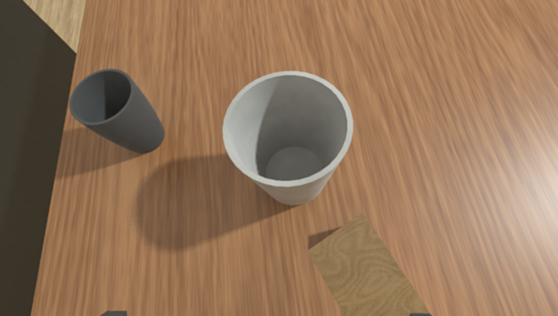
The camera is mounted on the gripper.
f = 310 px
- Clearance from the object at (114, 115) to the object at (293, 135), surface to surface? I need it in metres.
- approximately 0.08 meters
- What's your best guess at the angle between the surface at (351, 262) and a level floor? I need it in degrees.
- approximately 39°
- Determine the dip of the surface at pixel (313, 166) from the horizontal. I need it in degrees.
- approximately 0°
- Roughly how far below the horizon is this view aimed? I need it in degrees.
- approximately 67°
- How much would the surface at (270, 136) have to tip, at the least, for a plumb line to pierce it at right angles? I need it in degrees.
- approximately 82°
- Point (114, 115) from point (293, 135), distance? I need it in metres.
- approximately 0.15 meters
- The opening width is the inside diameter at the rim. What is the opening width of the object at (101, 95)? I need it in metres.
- approximately 0.04 meters
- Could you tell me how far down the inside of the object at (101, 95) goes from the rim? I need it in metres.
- approximately 0.06 meters
